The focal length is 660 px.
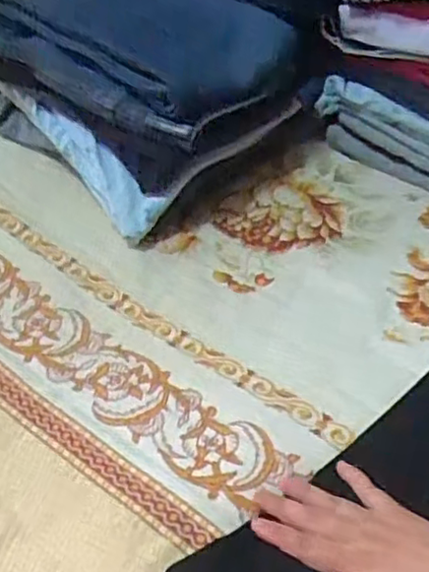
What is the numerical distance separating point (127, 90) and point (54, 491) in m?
0.403

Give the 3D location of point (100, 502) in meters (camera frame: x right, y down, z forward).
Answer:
(-0.083, 0.158, 0.477)

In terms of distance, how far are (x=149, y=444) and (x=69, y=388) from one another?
9.2 cm

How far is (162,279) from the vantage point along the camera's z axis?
0.669 meters

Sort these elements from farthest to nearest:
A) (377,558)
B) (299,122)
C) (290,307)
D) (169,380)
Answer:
(299,122)
(290,307)
(169,380)
(377,558)

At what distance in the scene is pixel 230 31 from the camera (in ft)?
2.582

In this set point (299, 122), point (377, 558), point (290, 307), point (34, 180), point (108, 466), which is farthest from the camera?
point (299, 122)

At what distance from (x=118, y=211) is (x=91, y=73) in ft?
0.477

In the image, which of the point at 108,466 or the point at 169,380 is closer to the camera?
the point at 108,466

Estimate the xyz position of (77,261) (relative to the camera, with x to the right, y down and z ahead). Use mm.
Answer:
(-141, -25, 675)

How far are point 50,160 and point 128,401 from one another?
379 mm

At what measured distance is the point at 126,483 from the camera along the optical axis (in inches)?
19.10

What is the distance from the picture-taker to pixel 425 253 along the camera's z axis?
722mm

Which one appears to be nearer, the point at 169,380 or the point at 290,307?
the point at 169,380

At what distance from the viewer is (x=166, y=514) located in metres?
0.471

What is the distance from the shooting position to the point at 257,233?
744 mm

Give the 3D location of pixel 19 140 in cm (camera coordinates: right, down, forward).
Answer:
(-24.5, -18.2, 82.0)

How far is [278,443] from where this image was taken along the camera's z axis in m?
0.527

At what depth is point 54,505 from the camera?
0.478 metres

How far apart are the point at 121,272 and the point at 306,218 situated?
0.232 meters

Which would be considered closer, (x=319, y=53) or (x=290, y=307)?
(x=290, y=307)

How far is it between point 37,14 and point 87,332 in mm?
344

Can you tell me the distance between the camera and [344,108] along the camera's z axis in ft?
2.772
